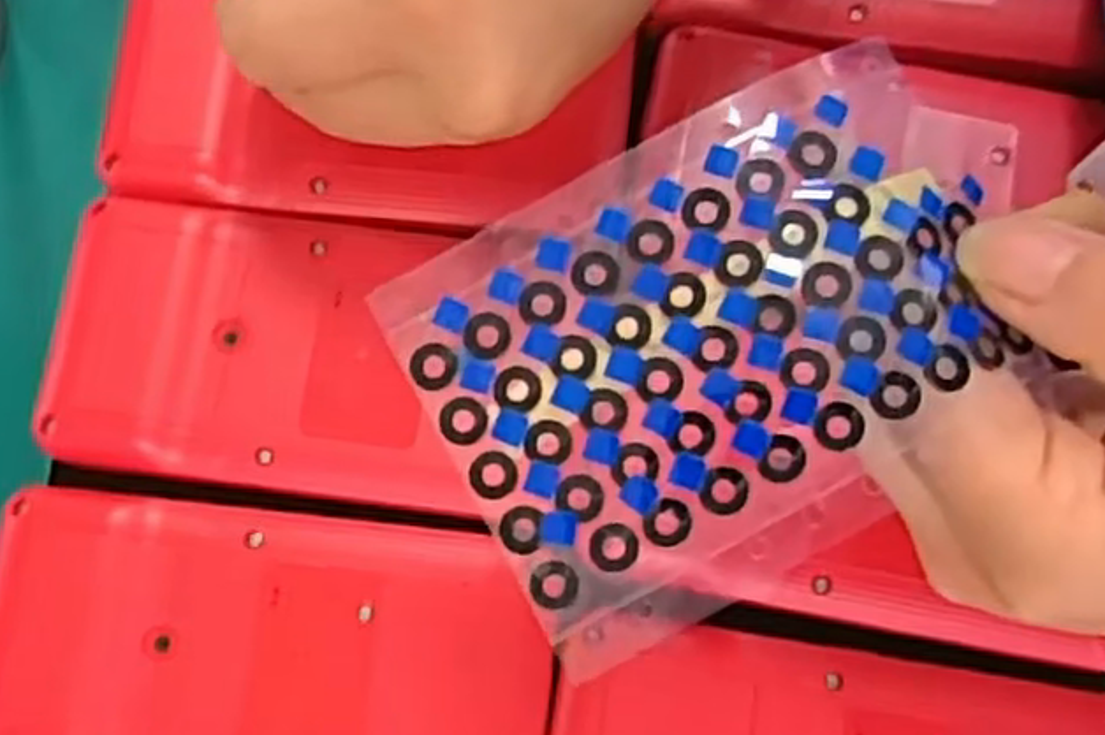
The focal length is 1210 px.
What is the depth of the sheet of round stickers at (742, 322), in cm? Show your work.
Edges: (445, 453), (1015, 139)
True size ≈ 10.4 cm
Size in pixels = √((1015 − 445)² + (453 − 139)²) = 651 px
Depth = focal length × true size ÷ size in pixels = 1210 × 10.4 ÷ 651 = 19.3 cm
